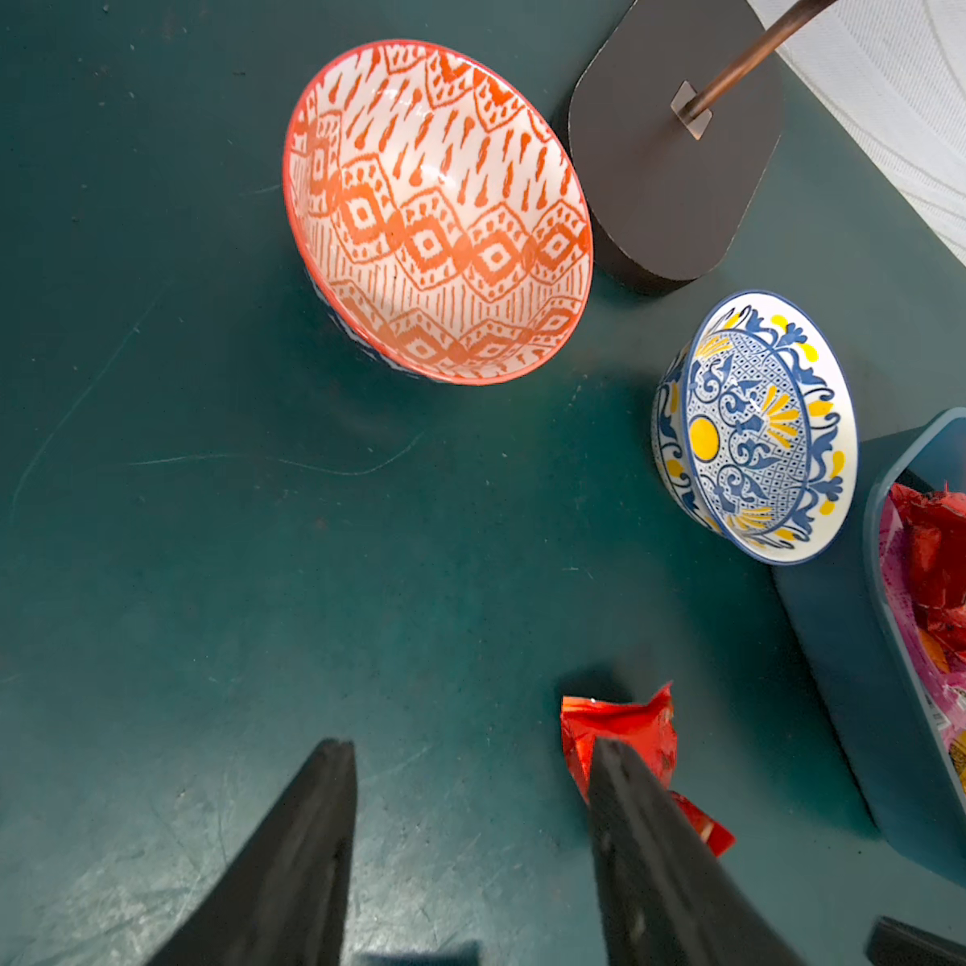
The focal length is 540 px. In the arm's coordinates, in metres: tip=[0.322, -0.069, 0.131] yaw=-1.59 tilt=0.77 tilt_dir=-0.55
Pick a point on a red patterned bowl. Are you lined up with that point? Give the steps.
Red patterned bowl: at (432, 189)
Where the gripper would land if it went straight down: (336, 670)
Error right in the image ~ 0.027 m
Error up in the image ~ 0.179 m
Image right, in the arm's axes = (cos(yaw), sin(yaw)) = (cos(-1.59), sin(-1.59)) = (-0.019, -1.000)
Image up, in the arm's axes = (-sin(yaw), cos(yaw)) = (1.000, -0.019)
Move = error right * image right + error up * image up = 0.027 * (-0.019, -1.000) + 0.179 * (1.000, -0.019) = (0.178, -0.030) m
New position = tip + move = (0.322, -0.069) + (0.178, -0.030) = (0.500, -0.099) m
Length of the move = sqrt(0.178**2 + (-0.030)**2) = 0.181 m
Lined up (within 0.02 m)? 0.181 >= 0.02, so no
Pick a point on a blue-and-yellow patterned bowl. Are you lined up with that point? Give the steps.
Blue-and-yellow patterned bowl: at (754, 444)
Where the gripper would land if it went straight down: (336, 670)
Error right in the image ~ 0.204 m
Error up in the image ~ 0.094 m
Image right, in the arm's axes = (cos(yaw), sin(yaw)) = (cos(-1.59), sin(-1.59)) = (-0.019, -1.000)
Image up, in the arm's axes = (-sin(yaw), cos(yaw)) = (1.000, -0.019)
Move = error right * image right + error up * image up = 0.204 * (-0.019, -1.000) + 0.094 * (1.000, -0.019) = (0.090, -0.206) m
New position = tip + move = (0.322, -0.069) + (0.090, -0.206) = (0.412, -0.275) m
Length of the move = sqrt(0.090**2 + (-0.206)**2) = 0.225 m
Lined up (within 0.02 m)? 0.225 >= 0.02, so no
